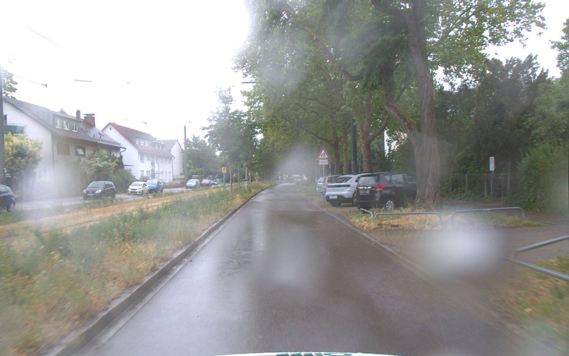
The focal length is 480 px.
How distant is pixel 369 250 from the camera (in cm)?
1011

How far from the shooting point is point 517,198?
18.4m

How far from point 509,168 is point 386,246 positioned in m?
13.8

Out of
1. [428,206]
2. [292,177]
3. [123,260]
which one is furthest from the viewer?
[292,177]

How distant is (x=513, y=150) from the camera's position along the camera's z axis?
21.8 meters

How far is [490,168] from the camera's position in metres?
22.6

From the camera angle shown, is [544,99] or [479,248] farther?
[544,99]

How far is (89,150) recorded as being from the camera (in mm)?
62144

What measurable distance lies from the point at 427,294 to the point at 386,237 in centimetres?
569

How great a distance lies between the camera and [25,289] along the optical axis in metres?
5.59

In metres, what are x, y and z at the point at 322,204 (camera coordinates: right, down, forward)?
(1.89, 1.56, 26.96)

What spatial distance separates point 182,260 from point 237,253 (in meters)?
1.32

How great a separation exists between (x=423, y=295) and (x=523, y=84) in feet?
63.6

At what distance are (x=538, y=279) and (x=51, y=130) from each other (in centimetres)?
5496

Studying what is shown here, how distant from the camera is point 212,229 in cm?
1361

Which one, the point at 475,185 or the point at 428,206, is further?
the point at 475,185

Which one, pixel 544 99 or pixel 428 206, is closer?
pixel 428 206

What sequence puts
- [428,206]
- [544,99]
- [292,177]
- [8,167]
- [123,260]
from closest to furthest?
[123,260]
[428,206]
[544,99]
[292,177]
[8,167]

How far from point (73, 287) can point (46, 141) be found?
5224 centimetres

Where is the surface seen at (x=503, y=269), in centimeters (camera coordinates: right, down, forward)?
(281, 118, 628)

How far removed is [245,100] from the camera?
47492mm

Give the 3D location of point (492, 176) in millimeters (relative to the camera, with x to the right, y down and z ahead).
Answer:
(8774, 69, 20593)

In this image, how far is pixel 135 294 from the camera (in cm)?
636
